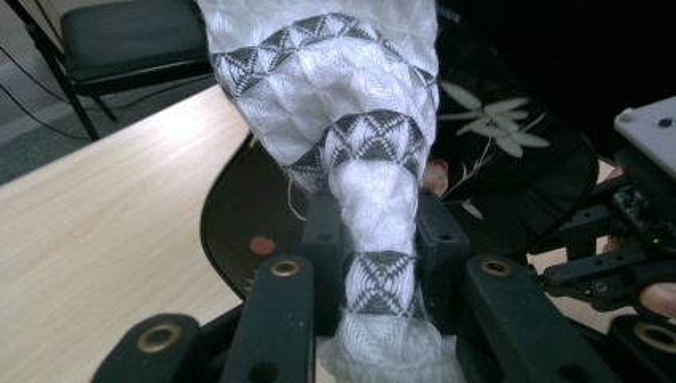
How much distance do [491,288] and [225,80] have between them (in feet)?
0.250

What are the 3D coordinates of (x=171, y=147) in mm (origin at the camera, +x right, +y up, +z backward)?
(-195, 52, -403)

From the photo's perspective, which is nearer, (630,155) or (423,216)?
(423,216)

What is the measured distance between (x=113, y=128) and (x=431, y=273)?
1475 mm

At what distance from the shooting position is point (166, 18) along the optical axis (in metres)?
1.004

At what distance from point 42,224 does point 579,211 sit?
0.447m

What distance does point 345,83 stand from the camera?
81mm

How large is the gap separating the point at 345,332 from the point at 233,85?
64mm

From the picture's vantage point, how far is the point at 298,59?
3.23 inches

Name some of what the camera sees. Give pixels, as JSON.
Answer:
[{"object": "glossy tray", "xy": [493, 126]}]

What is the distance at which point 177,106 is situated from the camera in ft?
1.465

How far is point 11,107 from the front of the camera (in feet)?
4.112

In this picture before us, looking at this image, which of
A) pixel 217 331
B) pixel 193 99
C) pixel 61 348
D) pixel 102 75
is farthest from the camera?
pixel 102 75

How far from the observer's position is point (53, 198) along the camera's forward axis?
34.8 centimetres

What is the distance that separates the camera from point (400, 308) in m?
0.073

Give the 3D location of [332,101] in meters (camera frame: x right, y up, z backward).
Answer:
(-0.001, 0.022, -0.083)

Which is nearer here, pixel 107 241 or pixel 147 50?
pixel 107 241

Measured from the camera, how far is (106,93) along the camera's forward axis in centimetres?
89.7
